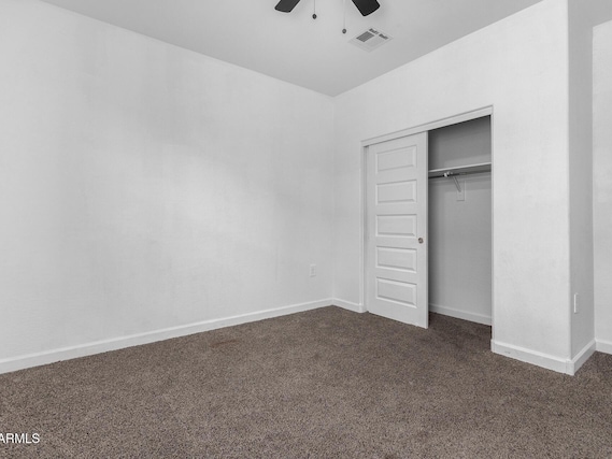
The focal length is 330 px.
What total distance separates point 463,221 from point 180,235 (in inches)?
119

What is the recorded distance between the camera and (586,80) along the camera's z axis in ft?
8.69

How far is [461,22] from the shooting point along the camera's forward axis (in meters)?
2.72

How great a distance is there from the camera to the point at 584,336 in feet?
8.45

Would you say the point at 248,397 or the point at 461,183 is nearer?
the point at 248,397

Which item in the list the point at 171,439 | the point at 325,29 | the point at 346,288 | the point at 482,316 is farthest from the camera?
the point at 346,288

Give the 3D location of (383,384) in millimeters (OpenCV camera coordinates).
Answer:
(509, 1017, 2159)

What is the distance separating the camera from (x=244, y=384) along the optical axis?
7.13 feet

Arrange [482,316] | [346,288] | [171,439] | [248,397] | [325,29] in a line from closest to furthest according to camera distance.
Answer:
[171,439]
[248,397]
[325,29]
[482,316]
[346,288]

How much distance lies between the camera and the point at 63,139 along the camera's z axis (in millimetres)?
2550

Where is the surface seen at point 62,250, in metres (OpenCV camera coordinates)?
(-1.87, 0.17, 2.55)

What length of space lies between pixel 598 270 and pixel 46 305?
442 centimetres

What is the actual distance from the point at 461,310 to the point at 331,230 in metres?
1.78

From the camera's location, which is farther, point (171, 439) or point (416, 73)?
point (416, 73)

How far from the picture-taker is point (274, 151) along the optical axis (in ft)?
12.4

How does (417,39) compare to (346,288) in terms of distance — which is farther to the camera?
(346,288)

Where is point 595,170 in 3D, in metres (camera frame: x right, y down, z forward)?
(2.42, -0.49, 2.75)

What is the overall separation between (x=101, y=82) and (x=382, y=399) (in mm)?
3171

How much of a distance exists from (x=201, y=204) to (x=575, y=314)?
3.24 meters

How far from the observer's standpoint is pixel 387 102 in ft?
11.9

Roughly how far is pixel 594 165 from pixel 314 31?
8.60ft

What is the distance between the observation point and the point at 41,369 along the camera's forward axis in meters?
2.39

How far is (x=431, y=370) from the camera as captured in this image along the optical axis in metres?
2.37
